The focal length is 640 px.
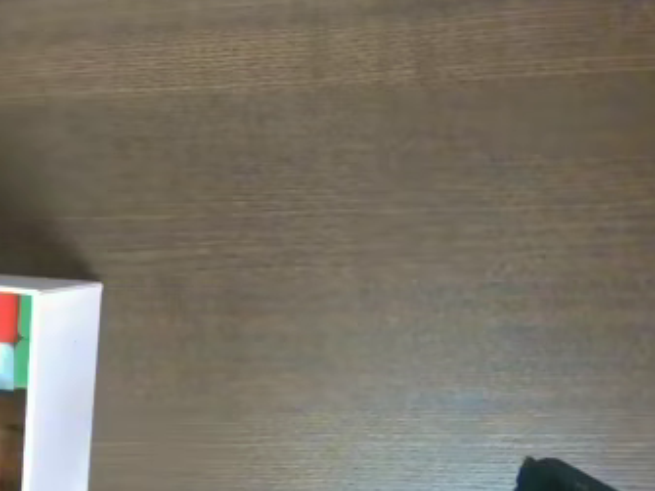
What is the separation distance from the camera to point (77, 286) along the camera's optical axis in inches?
12.35

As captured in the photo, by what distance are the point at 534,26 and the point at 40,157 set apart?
29.8 cm

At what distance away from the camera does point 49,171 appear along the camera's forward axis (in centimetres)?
35.6

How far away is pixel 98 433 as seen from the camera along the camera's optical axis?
353 millimetres

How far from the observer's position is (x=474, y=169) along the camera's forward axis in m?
0.381

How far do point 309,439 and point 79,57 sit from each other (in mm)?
262

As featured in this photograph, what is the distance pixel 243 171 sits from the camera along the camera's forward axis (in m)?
0.368

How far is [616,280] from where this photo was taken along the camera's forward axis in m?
0.387

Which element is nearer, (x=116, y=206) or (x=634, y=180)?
(x=116, y=206)

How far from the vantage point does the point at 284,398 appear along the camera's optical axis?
36.5 cm

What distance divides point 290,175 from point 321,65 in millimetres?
67

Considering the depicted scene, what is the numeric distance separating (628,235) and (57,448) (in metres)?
0.331

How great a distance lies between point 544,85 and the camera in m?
0.387

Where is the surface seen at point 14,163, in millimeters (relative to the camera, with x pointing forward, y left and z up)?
(354, 185, 49)

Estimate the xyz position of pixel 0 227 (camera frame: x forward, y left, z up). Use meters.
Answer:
(0.351, 0.193, 0.011)

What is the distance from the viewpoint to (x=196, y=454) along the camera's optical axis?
0.359 metres

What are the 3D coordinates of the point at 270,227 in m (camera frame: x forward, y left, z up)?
(0.368, 0.034, 0.010)

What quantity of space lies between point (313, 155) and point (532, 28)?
0.477ft

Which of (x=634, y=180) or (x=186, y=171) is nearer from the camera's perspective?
(x=186, y=171)

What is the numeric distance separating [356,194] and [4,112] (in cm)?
21.4
